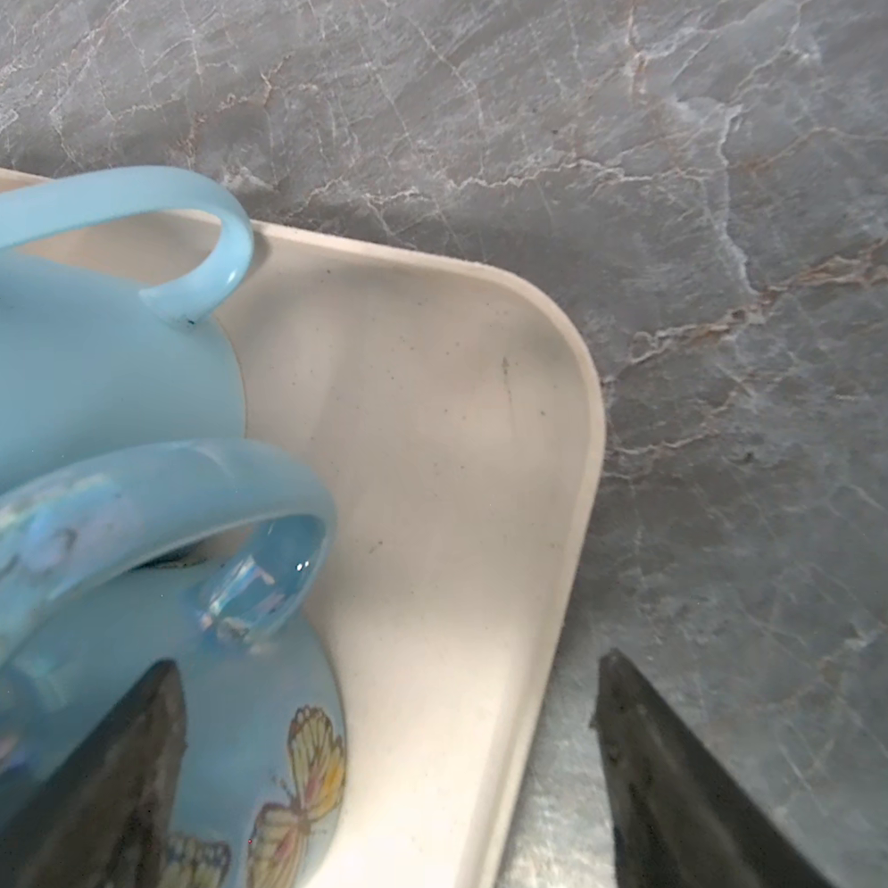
> What's the spacing between the jaw tips and the beige tray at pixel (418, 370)?
A. 10.8 inches B. 3.0 inches C. 5.7 inches
B
